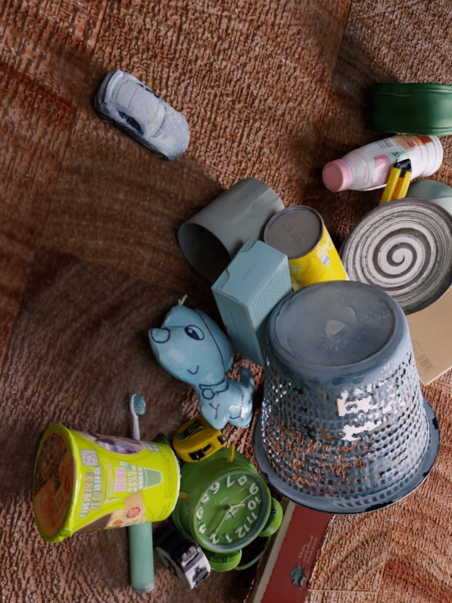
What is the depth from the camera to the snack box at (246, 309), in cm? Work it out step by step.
Opposite edges: (275, 249), (236, 351)
Actual size across the line of sight ≈ 12.5 cm
Size in the image = √((275 − 236)² + (351 − 249)²) = 109 px
Focal length ≈ 770 px
Distance from the camera = focal length × actual size ÷ size in the image = 770 × 12.5 ÷ 109 = 88.3 cm
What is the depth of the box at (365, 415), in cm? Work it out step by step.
Opposite edges: (309, 410), (420, 387)
Actual size across the line of sight ≈ 15.6 cm
Size in the image = √((420 − 309)² + (410 − 387)²) = 113 px
Distance from the camera = focal length × actual size ÷ size in the image = 770 × 15.6 ÷ 113 = 106.3 cm
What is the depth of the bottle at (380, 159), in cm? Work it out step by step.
Opposite edges: (322, 179), (442, 147)
Actual size across the line of sight ≈ 17.1 cm
Size in the image = √((442 − 322)² + (179 − 147)²) = 124 px
Distance from the camera = focal length × actual size ÷ size in the image = 770 × 17.1 ÷ 124 = 106.2 cm
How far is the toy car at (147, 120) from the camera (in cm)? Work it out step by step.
Opposite edges: (100, 84), (188, 144)
Actual size across the line of sight ≈ 11.5 cm
Size in the image = √((188 − 100)² + (144 − 84)²) = 107 px
Distance from the camera = focal length × actual size ÷ size in the image = 770 × 11.5 ÷ 107 = 82.8 cm
